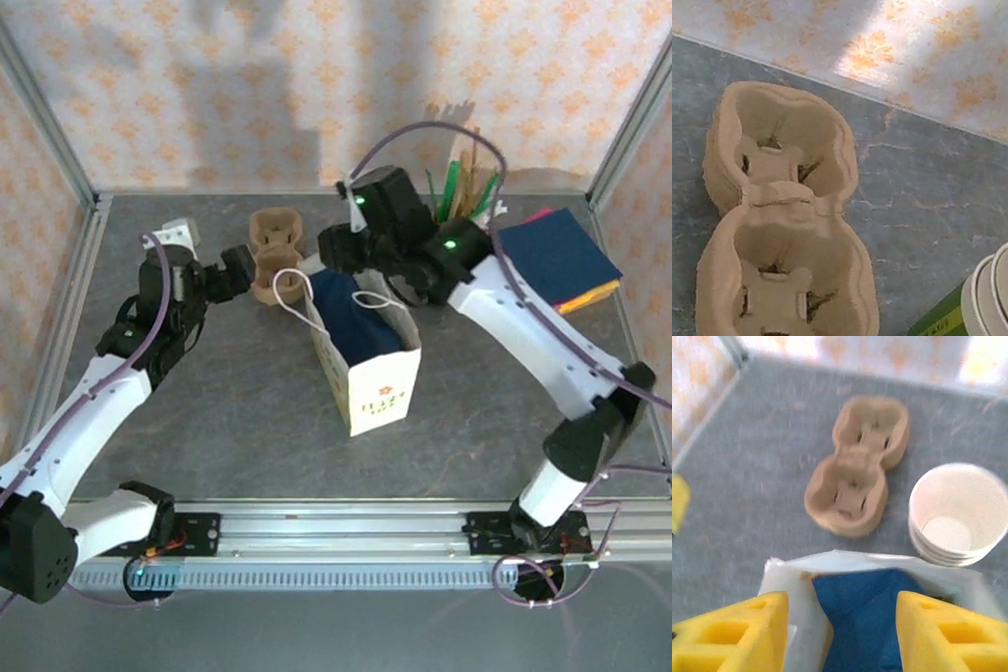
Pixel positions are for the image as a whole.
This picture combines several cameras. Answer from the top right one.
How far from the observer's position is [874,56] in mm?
562

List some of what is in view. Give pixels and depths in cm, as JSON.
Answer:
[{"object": "brown pulp cup carrier", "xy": [783, 238], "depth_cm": 32.5}]

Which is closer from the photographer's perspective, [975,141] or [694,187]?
[694,187]

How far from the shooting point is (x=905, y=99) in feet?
2.00

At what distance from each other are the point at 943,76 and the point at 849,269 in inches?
13.19

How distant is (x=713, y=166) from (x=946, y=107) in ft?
1.20

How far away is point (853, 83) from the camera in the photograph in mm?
577

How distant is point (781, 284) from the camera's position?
1.103 ft

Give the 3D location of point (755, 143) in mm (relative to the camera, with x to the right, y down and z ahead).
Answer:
(-68, -20, 395)

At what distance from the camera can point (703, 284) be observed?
11.21 inches

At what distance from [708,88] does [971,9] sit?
27.7 centimetres

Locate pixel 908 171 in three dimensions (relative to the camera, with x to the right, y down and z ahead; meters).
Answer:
(0.069, 0.003, 0.526)

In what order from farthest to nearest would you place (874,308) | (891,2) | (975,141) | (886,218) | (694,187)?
(975,141)
(891,2)
(886,218)
(694,187)
(874,308)

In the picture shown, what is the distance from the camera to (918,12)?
52.2cm

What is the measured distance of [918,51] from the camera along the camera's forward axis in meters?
0.56

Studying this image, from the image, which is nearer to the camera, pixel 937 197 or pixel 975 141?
pixel 937 197

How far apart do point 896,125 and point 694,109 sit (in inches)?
8.95

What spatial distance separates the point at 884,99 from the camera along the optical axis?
60.2 cm
